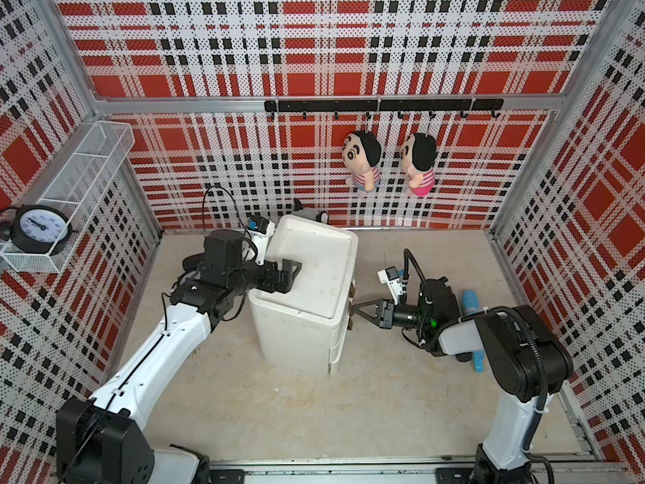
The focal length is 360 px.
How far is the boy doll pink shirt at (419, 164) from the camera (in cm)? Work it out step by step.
Real size ≈ 17.2 cm
Endpoints: (419, 132), (419, 196)
Apparent size = 196 − 132 = 64 px
Depth = focal length × real size / apparent size = 360 × 17.2 / 64 = 96.8 cm
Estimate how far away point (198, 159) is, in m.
1.067
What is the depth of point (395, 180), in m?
1.150
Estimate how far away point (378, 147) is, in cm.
96.1
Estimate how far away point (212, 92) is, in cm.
90.7
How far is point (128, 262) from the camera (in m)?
1.107
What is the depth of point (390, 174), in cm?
113.2
